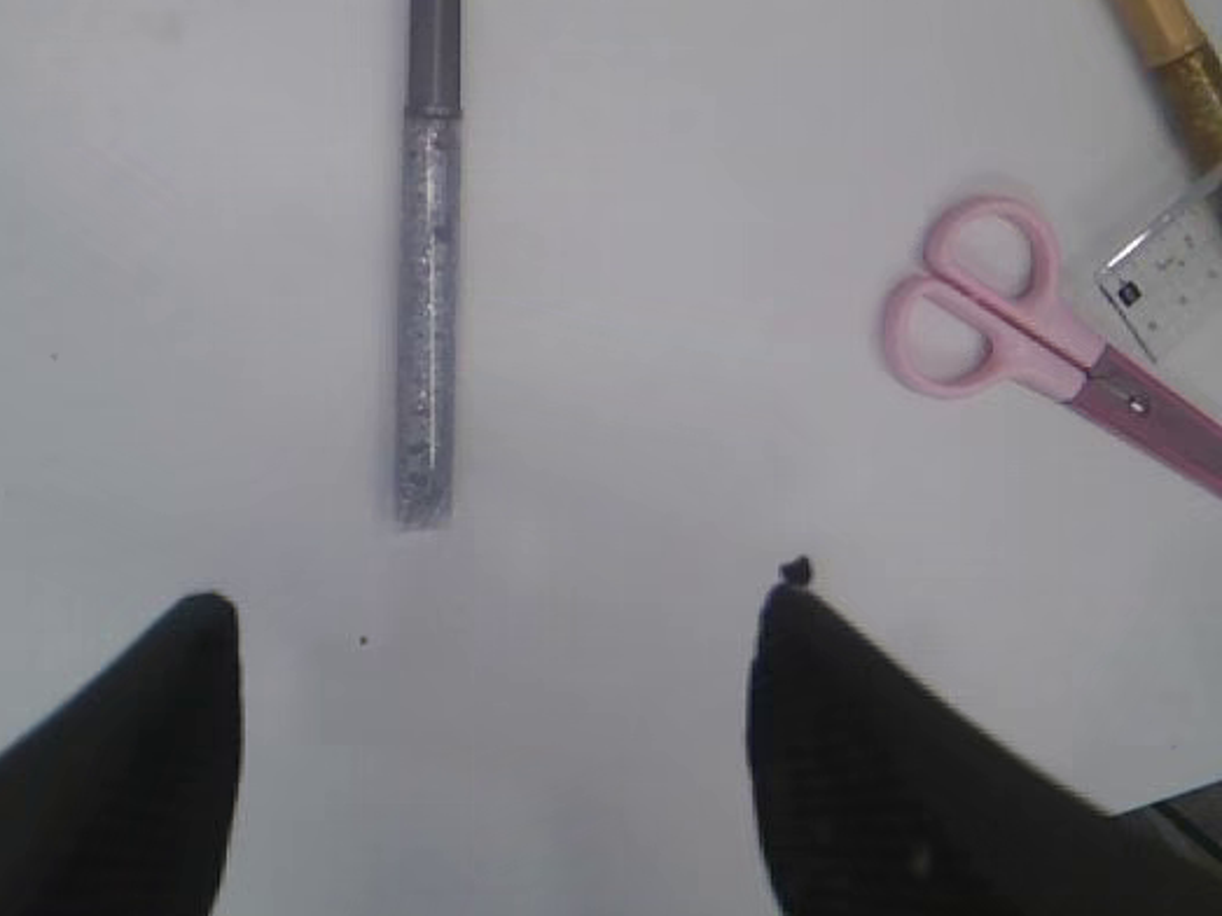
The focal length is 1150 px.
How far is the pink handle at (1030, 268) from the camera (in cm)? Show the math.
True size ≈ 2.4 cm
Opposite edges: (1001, 314), (1052, 234)
Size in the image = √((1052 − 1001)² + (314 − 234)²) = 95 px
Distance from the camera = focal length × true size / size in the image = 1150 × 2.4 / 95 = 29.1 cm
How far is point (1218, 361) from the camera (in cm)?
30.2
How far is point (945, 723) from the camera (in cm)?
9.1
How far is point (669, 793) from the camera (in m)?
0.30
